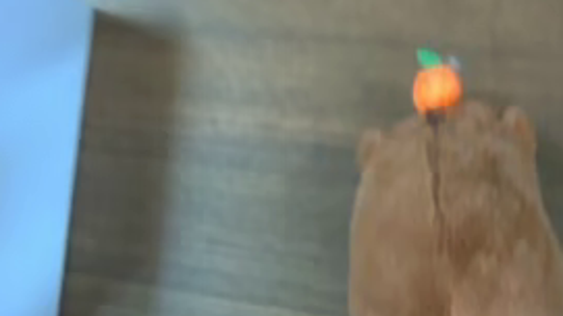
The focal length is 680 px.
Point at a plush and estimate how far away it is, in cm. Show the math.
Location: (460, 265)
Endpoints: (352, 237), (553, 237)
Apparent size = 553 - 352 = 201 px
Real size ~ 7.4 cm
Distance = focal length * real size / apparent size = 680 * 7.4 / 201 = 25.0 cm
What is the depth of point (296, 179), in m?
0.338
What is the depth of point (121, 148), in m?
0.358
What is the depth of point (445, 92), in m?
0.284
